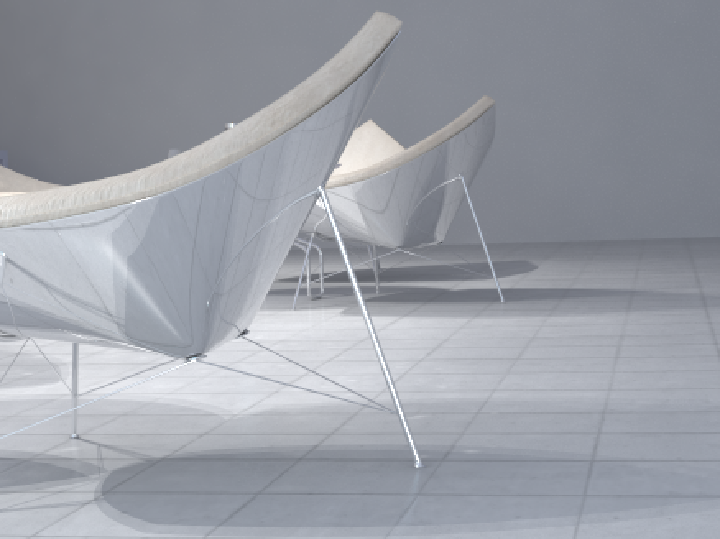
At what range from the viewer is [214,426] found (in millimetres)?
2929

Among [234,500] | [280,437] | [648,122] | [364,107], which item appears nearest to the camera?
[234,500]

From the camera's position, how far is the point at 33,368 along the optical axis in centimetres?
396

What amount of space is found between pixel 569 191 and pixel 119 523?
763 cm

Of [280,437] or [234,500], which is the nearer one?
[234,500]

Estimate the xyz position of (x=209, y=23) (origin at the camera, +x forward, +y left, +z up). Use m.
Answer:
(9.94, 1.04, 1.69)

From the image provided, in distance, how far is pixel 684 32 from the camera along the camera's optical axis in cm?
929

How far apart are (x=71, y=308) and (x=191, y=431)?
2.44ft

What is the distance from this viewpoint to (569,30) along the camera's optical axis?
31.0 feet

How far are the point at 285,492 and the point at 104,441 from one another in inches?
24.9

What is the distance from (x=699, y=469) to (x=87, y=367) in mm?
2041

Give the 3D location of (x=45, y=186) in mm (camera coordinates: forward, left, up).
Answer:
(6369, 1379, 364)

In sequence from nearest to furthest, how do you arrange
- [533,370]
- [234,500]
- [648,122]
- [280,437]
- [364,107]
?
[234,500] < [364,107] < [280,437] < [533,370] < [648,122]

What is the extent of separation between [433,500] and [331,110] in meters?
0.61

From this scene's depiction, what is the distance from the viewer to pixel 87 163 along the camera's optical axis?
10187 millimetres

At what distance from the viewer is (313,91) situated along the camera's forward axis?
7.28ft

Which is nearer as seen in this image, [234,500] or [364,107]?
[234,500]

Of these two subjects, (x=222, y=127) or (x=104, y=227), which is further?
(x=222, y=127)

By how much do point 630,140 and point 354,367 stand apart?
6.05 m

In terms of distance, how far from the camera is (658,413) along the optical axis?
113 inches

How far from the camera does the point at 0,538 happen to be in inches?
81.7

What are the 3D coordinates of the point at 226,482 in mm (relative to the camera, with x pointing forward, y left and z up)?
(2390, 216, -340)

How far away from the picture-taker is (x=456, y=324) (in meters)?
4.66
